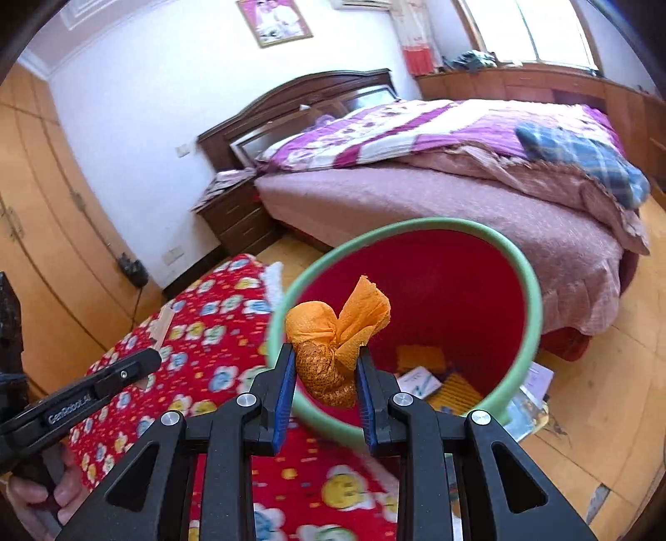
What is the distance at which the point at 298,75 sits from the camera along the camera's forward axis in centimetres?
169.0

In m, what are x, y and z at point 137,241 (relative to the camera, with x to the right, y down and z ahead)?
(-1.460, -0.329, 1.562)

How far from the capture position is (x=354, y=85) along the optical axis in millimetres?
1951

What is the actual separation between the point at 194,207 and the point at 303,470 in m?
1.876

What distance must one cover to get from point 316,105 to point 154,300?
6.666ft

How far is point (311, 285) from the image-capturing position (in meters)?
0.289

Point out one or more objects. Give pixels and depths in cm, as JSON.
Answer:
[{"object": "green-rimmed red trash bin", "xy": [531, 291], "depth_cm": 15.1}, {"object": "crumpled orange paper wad", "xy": [335, 337], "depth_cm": 12.0}]

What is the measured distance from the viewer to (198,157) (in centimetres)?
159.9

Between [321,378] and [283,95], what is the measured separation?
2.295m

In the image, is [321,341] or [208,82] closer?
[321,341]

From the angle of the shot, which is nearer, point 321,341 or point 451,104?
point 321,341

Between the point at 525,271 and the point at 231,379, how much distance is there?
291mm

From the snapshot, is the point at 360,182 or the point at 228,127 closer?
the point at 360,182

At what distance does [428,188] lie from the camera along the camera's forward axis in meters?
0.625

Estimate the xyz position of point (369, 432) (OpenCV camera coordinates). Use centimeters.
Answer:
(1.2, 4.4, 6.7)

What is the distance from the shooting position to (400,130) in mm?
1129

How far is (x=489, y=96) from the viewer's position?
170.5 cm

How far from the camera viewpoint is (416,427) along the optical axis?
2.42 inches
